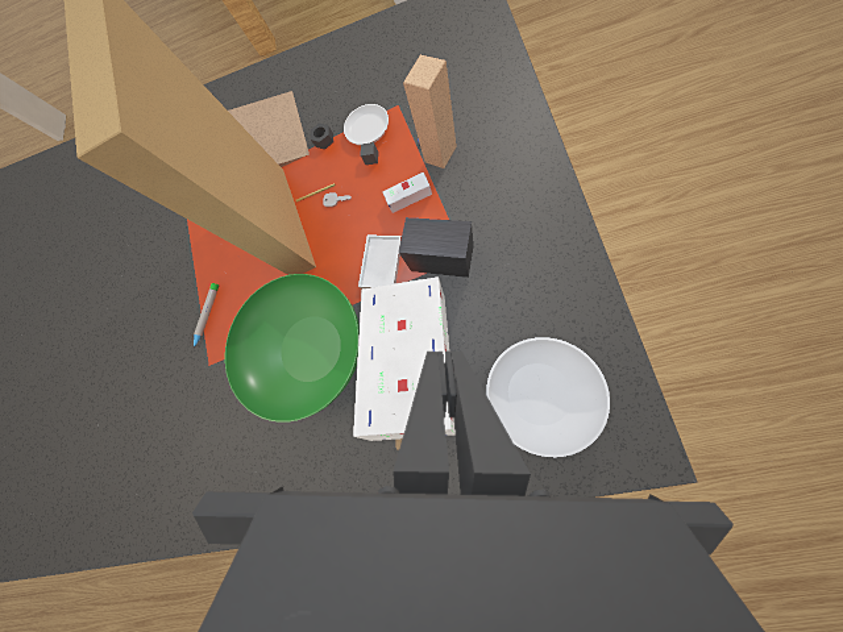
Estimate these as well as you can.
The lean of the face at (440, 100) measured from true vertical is 0°.
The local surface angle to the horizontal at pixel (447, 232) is 0°.
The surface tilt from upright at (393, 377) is 76°.
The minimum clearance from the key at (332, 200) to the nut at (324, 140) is 3.4 inches.
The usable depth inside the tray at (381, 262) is 0.3 inches.
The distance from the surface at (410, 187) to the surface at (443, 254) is 5.5 inches.
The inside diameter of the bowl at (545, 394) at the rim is 4.5 inches.
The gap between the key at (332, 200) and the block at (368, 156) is 2.2 inches.
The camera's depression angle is 73°.
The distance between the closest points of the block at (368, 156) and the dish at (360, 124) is 0.3 inches.
